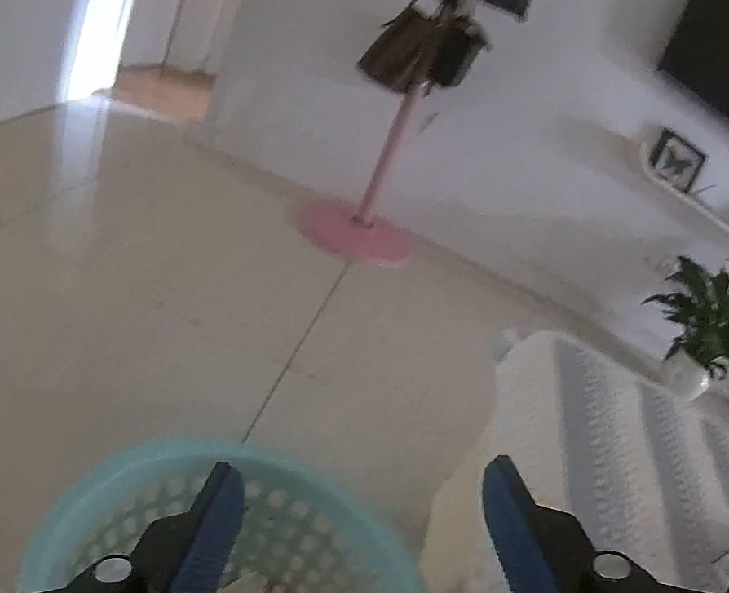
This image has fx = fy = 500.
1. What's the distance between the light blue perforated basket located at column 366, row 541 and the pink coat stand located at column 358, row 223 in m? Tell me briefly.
Estimated: 1.30 m.
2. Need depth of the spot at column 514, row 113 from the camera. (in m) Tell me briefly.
It's roughly 1.52 m from the lens.
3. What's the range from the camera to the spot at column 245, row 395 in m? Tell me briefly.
Estimated at 0.87 m.
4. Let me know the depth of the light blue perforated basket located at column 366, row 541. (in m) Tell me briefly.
0.34 m from the camera.
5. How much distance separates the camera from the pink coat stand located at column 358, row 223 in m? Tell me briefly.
Roughly 1.57 m.
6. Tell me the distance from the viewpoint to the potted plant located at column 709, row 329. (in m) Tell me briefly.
Somewhere near 1.32 m.
